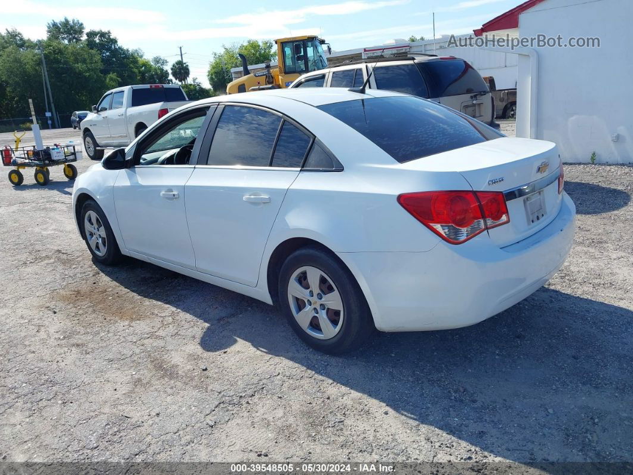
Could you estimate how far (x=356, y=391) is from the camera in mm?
3207

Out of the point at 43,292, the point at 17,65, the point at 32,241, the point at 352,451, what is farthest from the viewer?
the point at 17,65

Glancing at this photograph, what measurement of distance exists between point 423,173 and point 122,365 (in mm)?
2393

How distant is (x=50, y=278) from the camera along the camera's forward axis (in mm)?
5570

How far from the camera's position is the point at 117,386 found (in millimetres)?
3437

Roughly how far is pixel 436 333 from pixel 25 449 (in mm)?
2639

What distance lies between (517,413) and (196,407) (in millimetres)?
1807

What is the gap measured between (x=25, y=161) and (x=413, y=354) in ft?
39.3

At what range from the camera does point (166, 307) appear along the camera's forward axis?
4.65 meters

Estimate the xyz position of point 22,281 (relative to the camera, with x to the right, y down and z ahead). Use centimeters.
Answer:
(-302, 45, 552)

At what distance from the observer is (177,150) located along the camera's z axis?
4891mm

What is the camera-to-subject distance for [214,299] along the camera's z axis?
15.6 ft

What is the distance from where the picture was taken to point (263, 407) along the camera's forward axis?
3.10m

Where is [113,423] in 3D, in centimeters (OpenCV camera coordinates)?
(-116, 106, 306)

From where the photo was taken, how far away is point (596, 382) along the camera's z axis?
311 cm

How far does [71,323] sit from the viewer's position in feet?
14.5

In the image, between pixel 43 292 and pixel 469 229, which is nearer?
pixel 469 229

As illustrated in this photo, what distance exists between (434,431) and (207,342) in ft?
6.06

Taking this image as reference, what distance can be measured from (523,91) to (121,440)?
964cm

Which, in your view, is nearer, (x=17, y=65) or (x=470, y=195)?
(x=470, y=195)

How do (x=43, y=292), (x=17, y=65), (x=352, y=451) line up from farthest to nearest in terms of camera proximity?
(x=17, y=65) → (x=43, y=292) → (x=352, y=451)

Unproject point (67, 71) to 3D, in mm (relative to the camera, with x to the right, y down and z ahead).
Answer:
(-33137, -22116, 71437)
